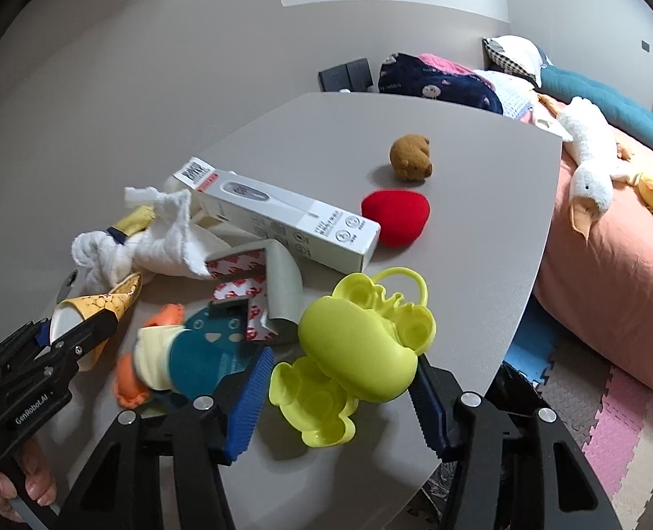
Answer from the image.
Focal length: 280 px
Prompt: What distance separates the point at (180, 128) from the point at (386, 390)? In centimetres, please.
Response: 47.9 centimetres

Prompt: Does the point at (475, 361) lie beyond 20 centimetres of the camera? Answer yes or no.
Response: no

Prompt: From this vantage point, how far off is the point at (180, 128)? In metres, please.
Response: 0.375 metres

